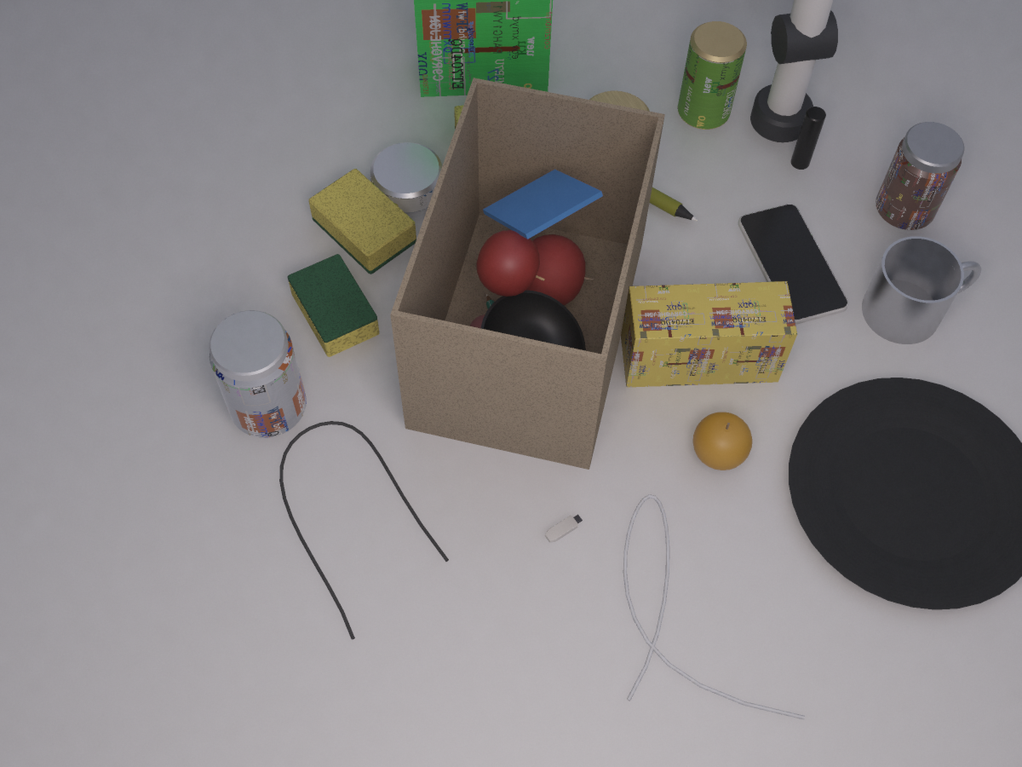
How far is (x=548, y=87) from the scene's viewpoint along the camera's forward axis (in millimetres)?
1534

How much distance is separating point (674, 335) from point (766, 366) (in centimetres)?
12.3

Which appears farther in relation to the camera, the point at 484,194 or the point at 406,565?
the point at 484,194

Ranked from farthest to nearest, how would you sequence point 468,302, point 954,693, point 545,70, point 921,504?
point 545,70, point 468,302, point 921,504, point 954,693

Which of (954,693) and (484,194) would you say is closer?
(954,693)

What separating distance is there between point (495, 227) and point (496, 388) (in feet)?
1.03

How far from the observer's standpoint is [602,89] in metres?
1.55

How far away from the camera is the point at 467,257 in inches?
55.46

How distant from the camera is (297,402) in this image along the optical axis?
1.27m

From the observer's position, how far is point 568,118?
4.153ft

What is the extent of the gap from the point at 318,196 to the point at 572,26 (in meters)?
0.44

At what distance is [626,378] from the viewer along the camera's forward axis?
4.343 feet

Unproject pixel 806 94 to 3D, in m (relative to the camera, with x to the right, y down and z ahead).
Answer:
(0.364, -0.356, 1.503)

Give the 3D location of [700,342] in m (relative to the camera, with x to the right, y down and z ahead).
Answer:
(0.194, -0.042, 1.253)

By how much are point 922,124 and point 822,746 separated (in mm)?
689

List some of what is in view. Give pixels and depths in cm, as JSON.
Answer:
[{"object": "can", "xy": [406, 175], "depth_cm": 142.8}, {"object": "sponge", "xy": [333, 305], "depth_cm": 133.4}]

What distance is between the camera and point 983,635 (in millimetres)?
1193

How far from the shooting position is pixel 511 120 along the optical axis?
50.74 inches
